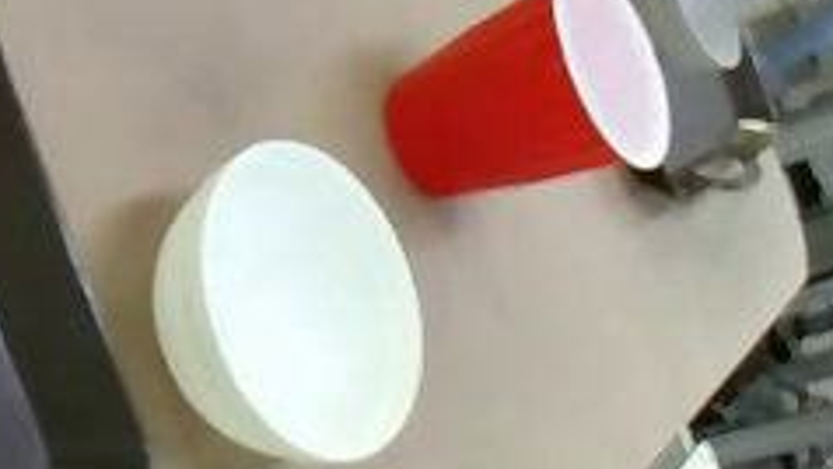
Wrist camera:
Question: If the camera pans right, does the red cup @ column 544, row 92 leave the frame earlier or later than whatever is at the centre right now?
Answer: later

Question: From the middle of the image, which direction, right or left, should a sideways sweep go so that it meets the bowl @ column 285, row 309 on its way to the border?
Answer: left

